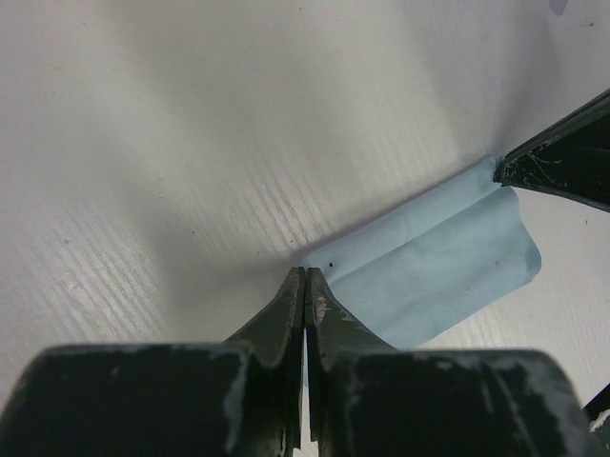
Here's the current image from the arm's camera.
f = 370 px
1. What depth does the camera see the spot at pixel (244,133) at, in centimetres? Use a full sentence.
Seen from the camera, the spot at pixel (244,133) lies at a depth of 14.5 cm.
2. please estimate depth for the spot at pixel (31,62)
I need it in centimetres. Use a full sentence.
The spot at pixel (31,62) has a depth from the camera of 12.0 cm.
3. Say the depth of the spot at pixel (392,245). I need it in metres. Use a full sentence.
The camera is separated from the spot at pixel (392,245) by 0.169 m.
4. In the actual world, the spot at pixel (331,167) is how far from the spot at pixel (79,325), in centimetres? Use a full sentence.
The real-world distance between the spot at pixel (331,167) and the spot at pixel (79,325) is approximately 11.2 cm.
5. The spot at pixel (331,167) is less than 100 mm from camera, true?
No
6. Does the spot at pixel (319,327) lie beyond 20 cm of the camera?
No
